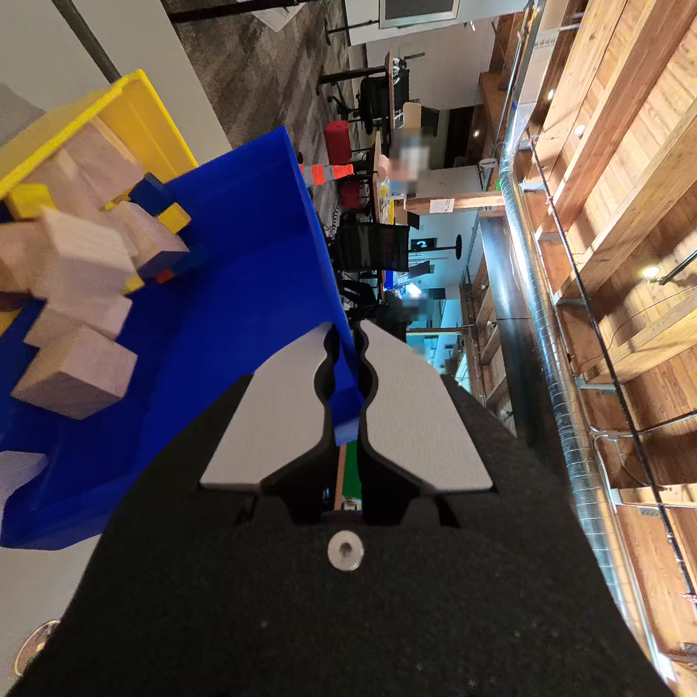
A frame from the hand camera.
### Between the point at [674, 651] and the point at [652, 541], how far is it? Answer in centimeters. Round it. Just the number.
79

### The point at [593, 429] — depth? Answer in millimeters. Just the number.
3269

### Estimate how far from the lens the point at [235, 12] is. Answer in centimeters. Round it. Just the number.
113

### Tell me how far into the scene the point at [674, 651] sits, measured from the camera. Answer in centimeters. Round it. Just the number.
247

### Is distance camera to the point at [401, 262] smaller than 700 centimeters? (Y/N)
Y.

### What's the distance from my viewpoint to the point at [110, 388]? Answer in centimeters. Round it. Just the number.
19

